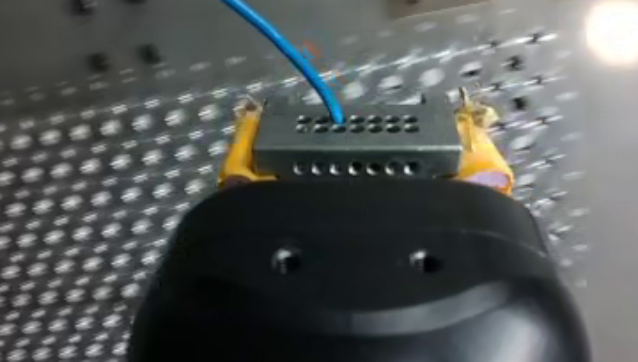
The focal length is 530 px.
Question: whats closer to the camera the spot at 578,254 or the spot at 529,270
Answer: spot at 529,270

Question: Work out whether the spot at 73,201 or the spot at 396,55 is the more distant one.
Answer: spot at 73,201

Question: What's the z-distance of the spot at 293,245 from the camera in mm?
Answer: 81

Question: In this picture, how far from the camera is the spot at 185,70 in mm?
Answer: 290

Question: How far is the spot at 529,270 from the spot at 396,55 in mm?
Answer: 206

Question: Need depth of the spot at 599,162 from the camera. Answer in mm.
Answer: 264

